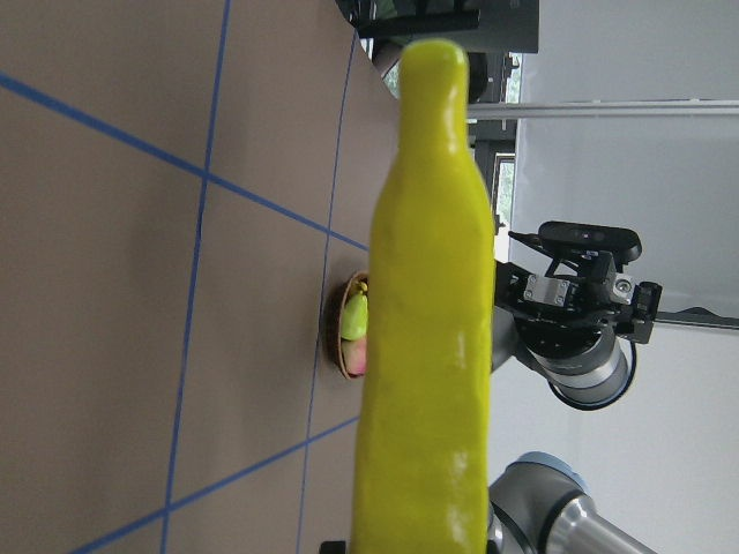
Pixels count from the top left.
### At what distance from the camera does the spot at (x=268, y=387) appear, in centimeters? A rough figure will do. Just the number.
87

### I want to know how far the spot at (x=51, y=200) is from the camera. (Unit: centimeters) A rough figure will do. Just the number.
46

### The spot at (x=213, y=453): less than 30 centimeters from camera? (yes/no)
No

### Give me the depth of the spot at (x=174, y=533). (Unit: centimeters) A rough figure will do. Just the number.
67

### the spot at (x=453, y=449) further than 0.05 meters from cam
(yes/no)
Yes

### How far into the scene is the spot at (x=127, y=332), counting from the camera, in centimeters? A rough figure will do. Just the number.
56

